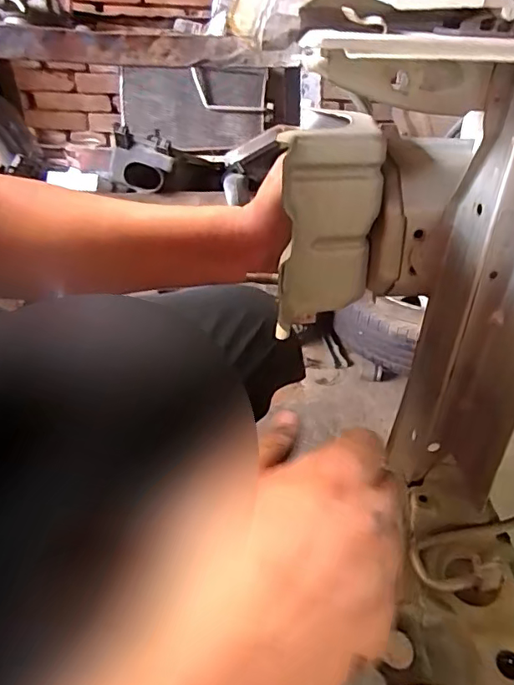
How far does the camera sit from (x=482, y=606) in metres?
0.372

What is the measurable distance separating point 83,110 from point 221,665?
1791 mm

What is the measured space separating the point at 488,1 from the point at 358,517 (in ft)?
0.775

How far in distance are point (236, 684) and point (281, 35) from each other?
10.30 inches

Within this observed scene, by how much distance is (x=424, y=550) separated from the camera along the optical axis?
14.91 inches

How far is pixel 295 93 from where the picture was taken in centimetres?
150.3

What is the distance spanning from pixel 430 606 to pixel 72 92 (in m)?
1.750

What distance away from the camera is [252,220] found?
1.466 feet

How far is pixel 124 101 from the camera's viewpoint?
1.644 meters

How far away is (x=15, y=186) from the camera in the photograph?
1.572ft

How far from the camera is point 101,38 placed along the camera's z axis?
99.2 centimetres

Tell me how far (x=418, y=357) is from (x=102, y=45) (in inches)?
36.57

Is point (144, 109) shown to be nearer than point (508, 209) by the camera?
No

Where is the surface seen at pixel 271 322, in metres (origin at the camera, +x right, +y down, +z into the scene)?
(0.026, -0.028, 0.604)

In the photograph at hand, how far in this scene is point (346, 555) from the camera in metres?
0.221

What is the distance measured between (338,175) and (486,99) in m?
0.101

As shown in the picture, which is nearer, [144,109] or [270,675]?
[270,675]

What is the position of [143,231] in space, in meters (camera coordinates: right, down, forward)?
(-0.088, -0.100, 0.467)

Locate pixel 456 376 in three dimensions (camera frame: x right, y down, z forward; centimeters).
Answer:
(15.5, 2.3, 37.7)

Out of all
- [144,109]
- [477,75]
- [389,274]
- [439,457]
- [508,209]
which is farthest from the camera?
[144,109]

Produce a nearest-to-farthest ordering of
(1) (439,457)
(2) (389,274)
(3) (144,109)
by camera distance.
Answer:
(2) (389,274)
(1) (439,457)
(3) (144,109)

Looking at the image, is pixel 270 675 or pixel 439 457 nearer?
pixel 270 675

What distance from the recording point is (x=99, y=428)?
46.9 cm
